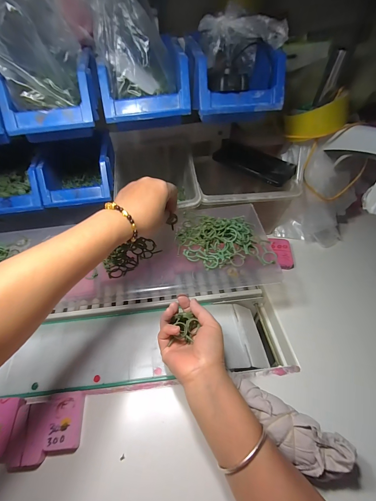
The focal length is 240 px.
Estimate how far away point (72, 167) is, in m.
0.441
